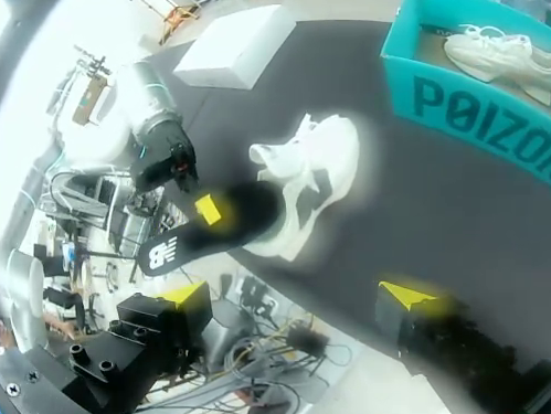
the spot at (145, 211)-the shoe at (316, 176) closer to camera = The shoe at (316, 176).
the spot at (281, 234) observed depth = 367 mm.
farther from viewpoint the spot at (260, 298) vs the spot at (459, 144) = The spot at (260, 298).
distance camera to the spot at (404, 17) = 274 mm.
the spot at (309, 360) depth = 951 mm.
